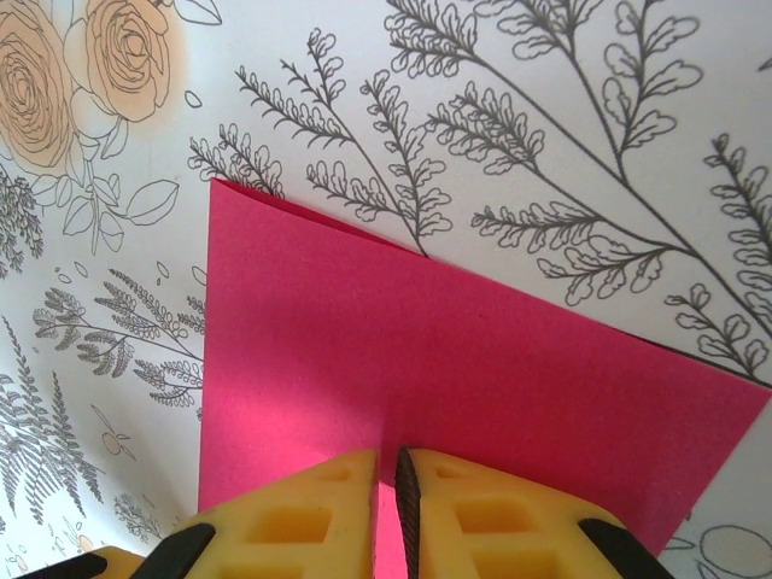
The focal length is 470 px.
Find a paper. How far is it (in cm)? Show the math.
Pixel: (350, 343)
Endpoints: (207, 342), (681, 517)
Size in pixels = sqrt((681 - 207)^2 + (517 - 342)^2) = 505 px
Actual size ≈ 9.7 cm
Distance from the camera = focal length * actual size / size in pixels = 470 * 9.7 / 505 = 9.0 cm
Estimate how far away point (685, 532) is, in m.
0.07
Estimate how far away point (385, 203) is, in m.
0.08
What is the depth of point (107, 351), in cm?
13.2
